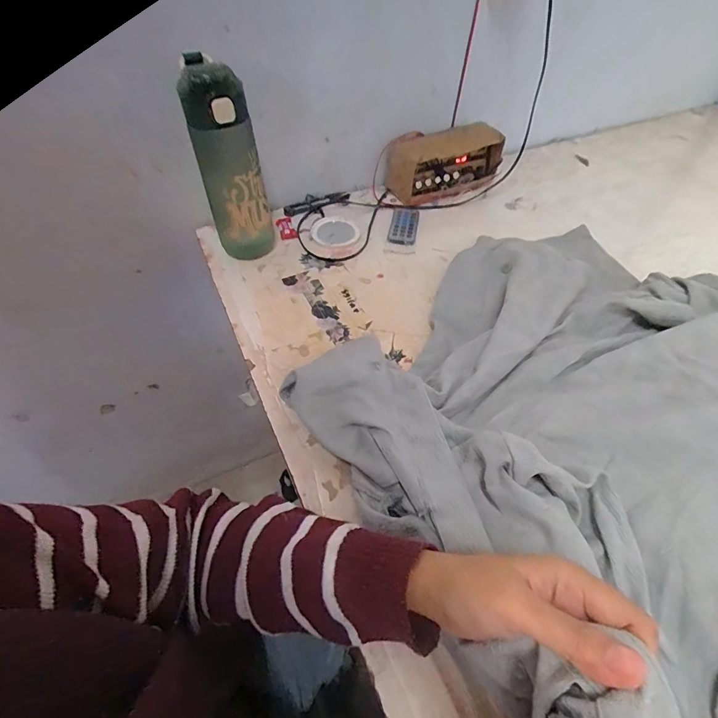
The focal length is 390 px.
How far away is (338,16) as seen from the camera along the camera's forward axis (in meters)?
0.428

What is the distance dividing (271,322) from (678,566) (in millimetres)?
443

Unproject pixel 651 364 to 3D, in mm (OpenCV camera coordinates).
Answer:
(269, 5, 362)

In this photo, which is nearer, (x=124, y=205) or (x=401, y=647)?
(x=401, y=647)

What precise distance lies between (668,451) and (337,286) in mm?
391

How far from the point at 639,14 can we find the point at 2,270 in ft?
3.690

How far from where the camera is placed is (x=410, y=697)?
27.1cm

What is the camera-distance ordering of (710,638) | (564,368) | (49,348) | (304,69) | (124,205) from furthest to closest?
(49,348) → (124,205) → (304,69) → (564,368) → (710,638)

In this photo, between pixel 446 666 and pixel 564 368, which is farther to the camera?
pixel 564 368

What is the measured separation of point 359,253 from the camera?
0.576 meters

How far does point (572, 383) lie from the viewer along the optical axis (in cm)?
37.2

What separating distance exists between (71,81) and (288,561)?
40.5 cm

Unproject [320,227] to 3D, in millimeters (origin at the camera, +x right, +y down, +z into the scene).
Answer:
(-59, -201, 602)

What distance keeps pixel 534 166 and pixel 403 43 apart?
1.020ft

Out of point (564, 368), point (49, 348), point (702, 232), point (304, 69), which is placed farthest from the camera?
point (49, 348)

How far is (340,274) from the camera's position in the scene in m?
0.548

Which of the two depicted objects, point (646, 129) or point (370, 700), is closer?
point (370, 700)

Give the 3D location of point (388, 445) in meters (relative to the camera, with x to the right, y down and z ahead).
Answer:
(0.026, 0.075, 0.344)

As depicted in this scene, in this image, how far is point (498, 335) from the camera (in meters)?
0.395

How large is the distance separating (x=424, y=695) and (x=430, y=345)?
0.997ft

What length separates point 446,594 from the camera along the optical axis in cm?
21.7

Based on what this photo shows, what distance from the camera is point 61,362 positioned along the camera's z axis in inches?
27.98

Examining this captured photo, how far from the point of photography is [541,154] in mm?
740
